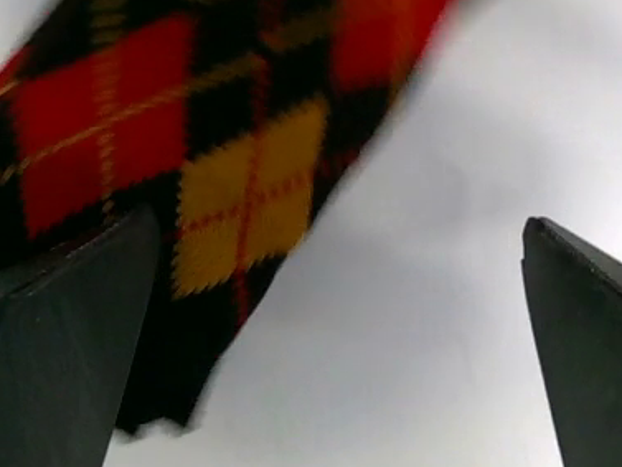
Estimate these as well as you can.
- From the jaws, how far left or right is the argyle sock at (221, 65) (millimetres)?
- left by 25 millimetres
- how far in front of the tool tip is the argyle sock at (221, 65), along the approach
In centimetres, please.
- ~2.2 centimetres
